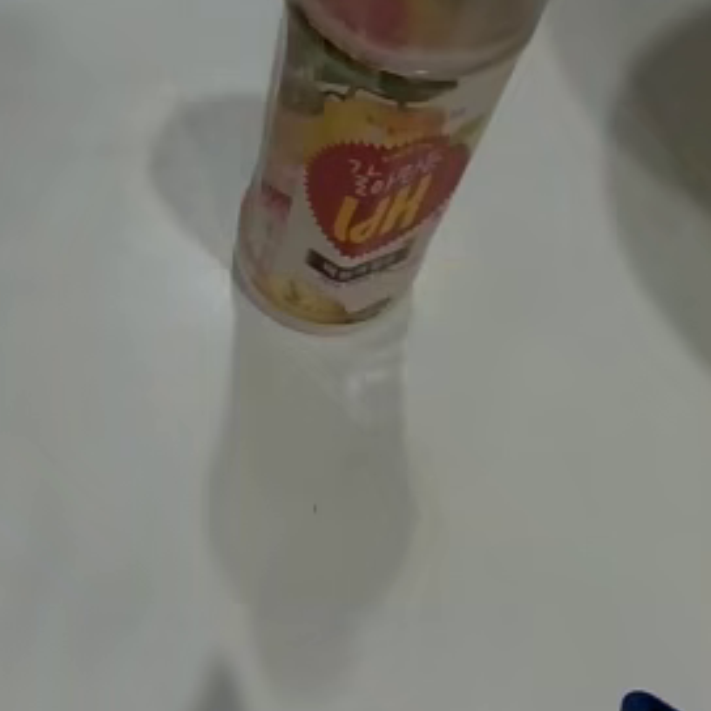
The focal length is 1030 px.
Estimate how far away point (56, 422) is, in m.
0.352
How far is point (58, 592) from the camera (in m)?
0.331
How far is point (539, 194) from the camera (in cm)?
40.8
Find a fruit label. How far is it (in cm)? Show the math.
Position in the image: (346, 189)
Edges: (262, 157), (448, 199)
Apparent size = √((448 − 262)² + (199 − 157)²) = 191 px
Physical size ≈ 5.8 cm
Depth = focal length × physical size ÷ apparent size = 1030 × 5.8 ÷ 191 = 31.3 cm
